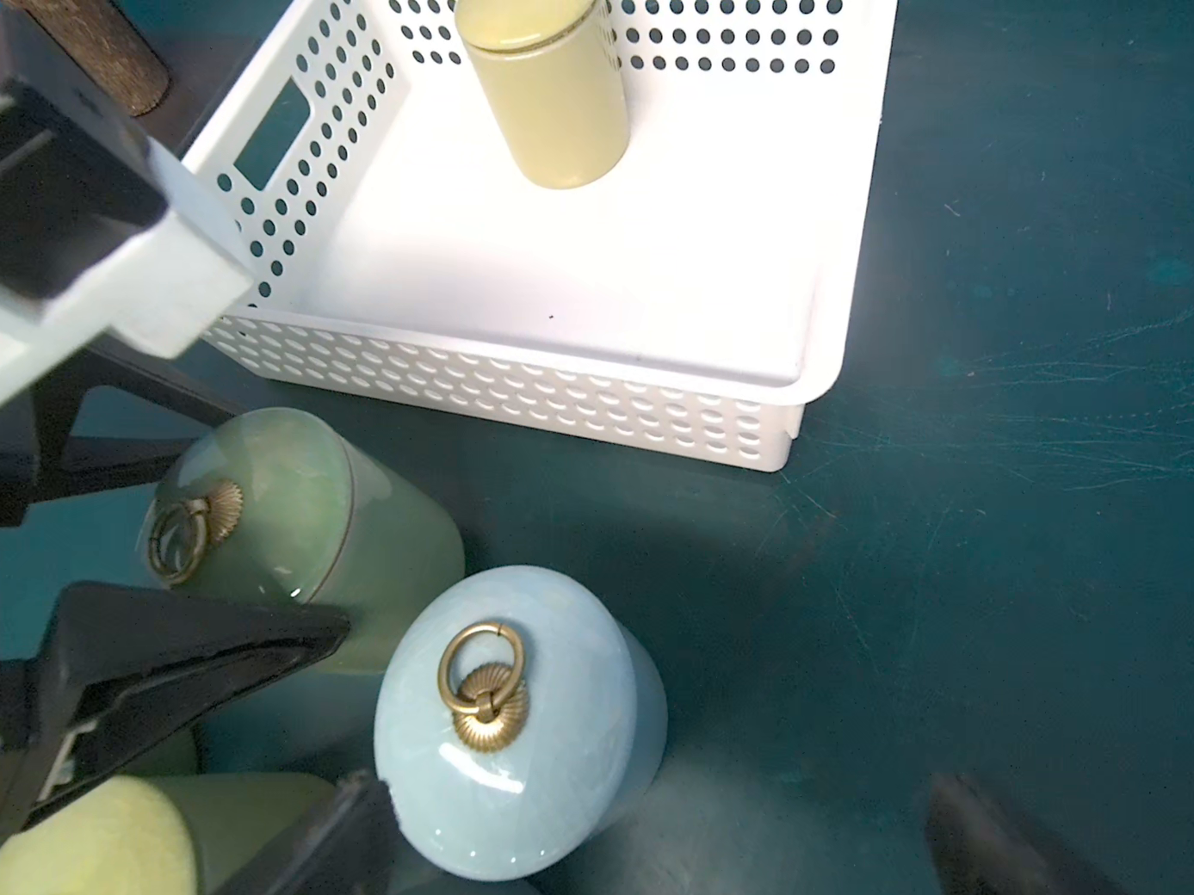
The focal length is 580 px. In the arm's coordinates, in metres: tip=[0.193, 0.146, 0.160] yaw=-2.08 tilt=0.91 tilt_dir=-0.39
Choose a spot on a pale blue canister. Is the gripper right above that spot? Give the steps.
Pale blue canister: at (522, 724)
Going straight down, the gripper lands at: (710, 801)
Gap right in the image ≈ -0.047 m
Gap up in the image ≈ 0.018 m
Image right, in the arm's axes = (cos(yaw), sin(yaw)) = (cos(-2.08), sin(-2.08)) = (-0.487, -0.873)
Image up, in the arm's axes = (-sin(yaw), cos(yaw)) = (0.873, -0.487)
Move = gap right × image right + gap up × image up = -0.047 × (-0.487, -0.873) + 0.018 × (0.873, -0.487) = (0.039, 0.032) m
New position = tip + move = (0.193, 0.146) + (0.039, 0.032) = (0.232, 0.178) m
Distance to move = √(0.039² + 0.032²) = 0.050 m
Lined up (within 0.02 m)? 0.050 ≥ 0.02, so no
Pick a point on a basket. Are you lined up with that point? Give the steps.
Basket: at (504, 394)
Going straight down, the gripper lands at: (710, 801)
Gap right in the image ≈ -0.088 m
Gap up in the image ≈ 0.159 m
Image right, in the arm's axes = (cos(yaw), sin(yaw)) = (cos(-2.08), sin(-2.08)) = (-0.487, -0.873)
Image up, in the arm's axes = (-sin(yaw), cos(yaw)) = (0.873, -0.487)
Move = gap right × image right + gap up × image up = -0.088 × (-0.487, -0.873) + 0.159 × (0.873, -0.487) = (0.182, -0.001) m
New position = tip + move = (0.193, 0.146) + (0.182, -0.001) = (0.375, 0.145) m
Distance to move = √(0.182² + (-0.001)²) = 0.182 m
Lined up (within 0.02 m)? 0.182 ≥ 0.02, so no
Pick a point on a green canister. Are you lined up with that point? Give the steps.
Green canister: at (306, 510)
Going straight down, the gripper lands at: (710, 801)
Gap right in the image ≈ -0.124 m
Gap up in the image ≈ 0.081 m
Image right, in the arm's axes = (cos(yaw), sin(yaw)) = (cos(-2.08), sin(-2.08)) = (-0.487, -0.873)
Image up, in the arm's axes = (-sin(yaw), cos(yaw)) = (0.873, -0.487)
Move = gap right × image right + gap up × image up = -0.124 × (-0.487, -0.873) + 0.081 × (0.873, -0.487) = (0.131, 0.069) m
New position = tip + move = (0.193, 0.146) + (0.131, 0.069) = (0.324, 0.215) m
Distance to move = √(0.131² + 0.069²) = 0.148 m
Lined up (within 0.02 m)? 0.148 ≥ 0.02, so no
